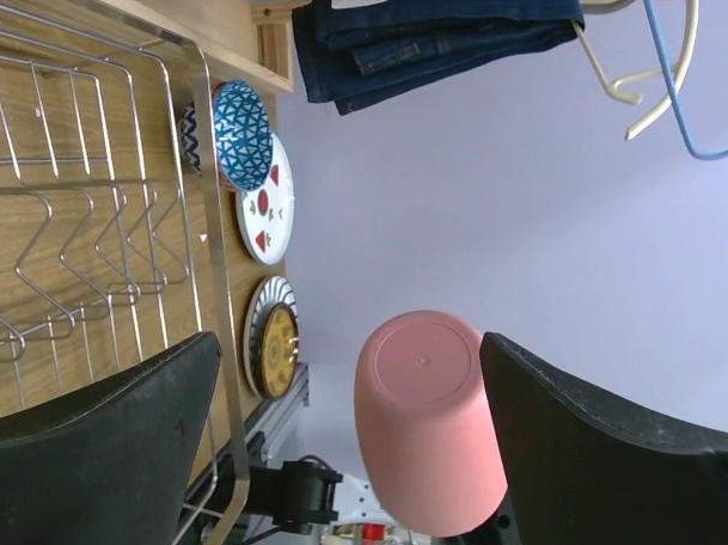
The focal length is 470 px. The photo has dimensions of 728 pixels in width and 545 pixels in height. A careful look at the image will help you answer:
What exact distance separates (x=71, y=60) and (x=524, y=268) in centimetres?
67.8

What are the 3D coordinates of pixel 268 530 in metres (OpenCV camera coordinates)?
(-0.140, 0.377, 0.673)

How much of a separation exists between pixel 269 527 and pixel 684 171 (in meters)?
0.83

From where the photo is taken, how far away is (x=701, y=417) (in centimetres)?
78.1

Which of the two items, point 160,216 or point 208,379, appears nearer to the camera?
point 208,379

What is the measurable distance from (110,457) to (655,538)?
91 millimetres

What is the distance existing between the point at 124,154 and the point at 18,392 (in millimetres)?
222

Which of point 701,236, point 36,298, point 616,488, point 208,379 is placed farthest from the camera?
point 701,236

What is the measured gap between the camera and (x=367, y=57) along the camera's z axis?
17.64 inches

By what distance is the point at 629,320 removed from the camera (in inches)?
30.46

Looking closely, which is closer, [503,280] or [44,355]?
[44,355]

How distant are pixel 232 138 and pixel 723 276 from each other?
2.519 feet

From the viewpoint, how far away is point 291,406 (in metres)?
0.88

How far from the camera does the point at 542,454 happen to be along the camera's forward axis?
3.77 inches

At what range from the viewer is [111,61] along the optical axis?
41.3 centimetres

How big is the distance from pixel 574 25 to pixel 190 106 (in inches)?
14.72

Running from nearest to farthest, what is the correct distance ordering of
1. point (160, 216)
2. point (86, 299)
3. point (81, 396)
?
point (81, 396) < point (86, 299) < point (160, 216)

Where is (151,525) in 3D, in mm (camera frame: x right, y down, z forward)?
(-48, 57, 103)

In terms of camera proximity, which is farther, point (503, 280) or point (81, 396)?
point (503, 280)

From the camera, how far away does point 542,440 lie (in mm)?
96

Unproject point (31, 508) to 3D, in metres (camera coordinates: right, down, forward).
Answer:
(-0.048, 0.034, 0.067)

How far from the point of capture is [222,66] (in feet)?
1.73

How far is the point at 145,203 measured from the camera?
454mm
